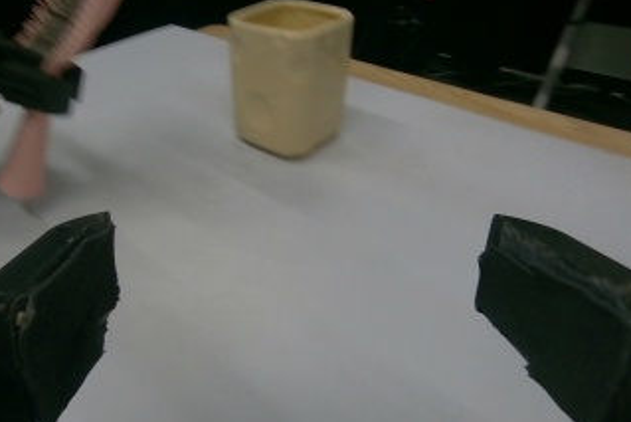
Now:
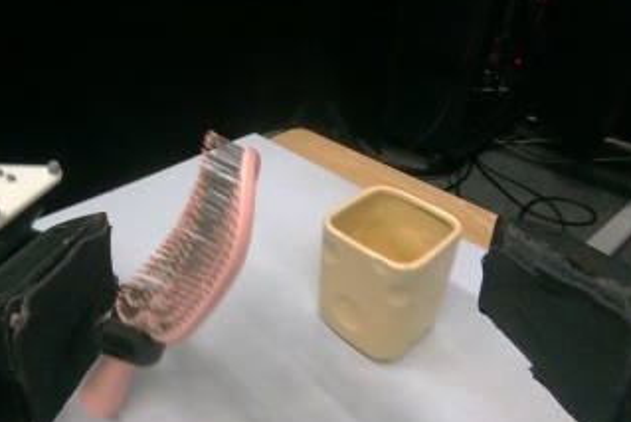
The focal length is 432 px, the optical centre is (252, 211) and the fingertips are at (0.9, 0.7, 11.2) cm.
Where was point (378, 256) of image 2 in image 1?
[277, 30]
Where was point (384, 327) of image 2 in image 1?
[290, 112]
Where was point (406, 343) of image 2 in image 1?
[314, 141]
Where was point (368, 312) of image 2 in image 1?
[275, 100]
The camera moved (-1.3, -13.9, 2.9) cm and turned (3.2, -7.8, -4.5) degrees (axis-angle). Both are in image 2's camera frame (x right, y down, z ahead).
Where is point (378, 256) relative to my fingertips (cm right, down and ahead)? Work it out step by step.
Match in image 1: (277, 30)
Lens distortion: small
Without the rotation = (277, 30) rotated by (-3.2, 7.8, 4.5) degrees = (349, 59)
Parallax in y = 59 - 256 = -197 px
Pixels from centre = 59 - 211 = -152 px
Depth = (focal length * move down - pixels from centre * move ahead) / parallax = (432 * (-13.9) - (-152) * 2.9) / (-197) = (-6004.8 - (-440.8)) / (-197) = -5564 / (-197) = 28.2 cm
Right of the camera = (x - centre x) * depth / focal length = (378 - 252) * 28.2 / 432 = 8.2 cm
Down from the camera = (y - centre y) * depth / focal length = (256 - 211) * 28.2 / 432 = 2.9 cm
From the fingertips = (right, down, depth) - fingertips = (8.2, 2.9, 28.2) - (0.9, 0.7, 11.2) = (7.3, 2.2, 17.0) cm
Between the fingers? no
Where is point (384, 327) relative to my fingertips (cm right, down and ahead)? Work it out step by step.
Match in image 1: (290, 112)
Lens distortion: small
Without the rotation = (290, 112) rotated by (-3.2, 7.8, 4.5) degrees = (356, 141)
Parallax in y = 141 - 327 = -186 px
Pixels from centre = 141 - 211 = -70 px
Depth = (focal length * move down - pixels from centre * move ahead) / parallax = (432 * (-13.9) - (-70) * 2.9) / (-186) = (-6004.8 - (-203)) / (-186) = -5801.8 / (-186) = 31.2 cm
Right of the camera = (x - centre x) * depth / focal length = (384 - 252) * 31.2 / 432 = 9.5 cm
Down from the camera = (y - centre y) * depth / focal length = (327 - 211) * 31.2 / 432 = 8.4 cm
From the fingertips = (right, down, depth) - fingertips = (9.5, 8.4, 31.2) - (0.9, 0.7, 11.2) = (8.6, 7.7, 20.0) cm
Between the fingers? no
